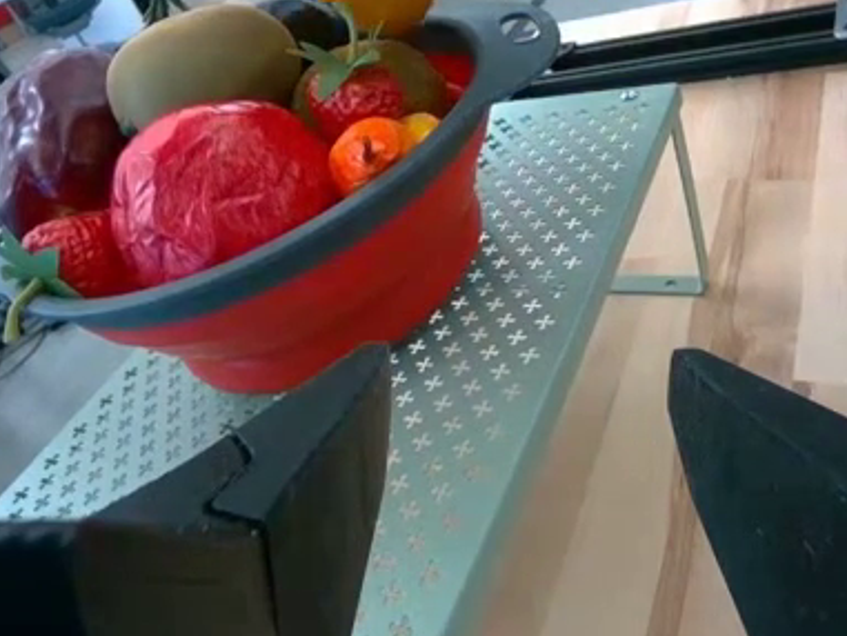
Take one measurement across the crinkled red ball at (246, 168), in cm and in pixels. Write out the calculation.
Actual span ≈ 6.9 cm
Edge pixels: (111, 221), (320, 140)
Span in pixels = √((320 - 111)² + (221 - 140)²) = 224 px
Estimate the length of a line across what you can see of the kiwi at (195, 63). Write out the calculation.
Actual span ≈ 6.7 cm
Edge pixels: (107, 80), (295, 45)
Span in pixels = √((295 - 107)² + (80 - 45)²) = 191 px
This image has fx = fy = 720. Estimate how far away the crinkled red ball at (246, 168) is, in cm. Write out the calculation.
Distance = focal length × actual span / span in pixels = 720 × 6.9 / 224 = 22.2 cm
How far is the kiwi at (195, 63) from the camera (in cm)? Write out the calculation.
Distance = focal length × actual span / span in pixels = 720 × 6.7 / 191 = 25.3 cm
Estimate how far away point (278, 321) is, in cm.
22.7
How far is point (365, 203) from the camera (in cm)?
20.6
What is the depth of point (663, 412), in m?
0.372
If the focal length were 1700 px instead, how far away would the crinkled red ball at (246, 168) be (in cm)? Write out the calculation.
Distance = focal length × actual span / span in pixels = 1700 × 6.9 / 224 = 52.4 cm
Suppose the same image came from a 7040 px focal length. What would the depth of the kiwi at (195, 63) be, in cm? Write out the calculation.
Distance = focal length × actual span / span in pixels = 7040 × 6.7 / 191 = 247.0 cm
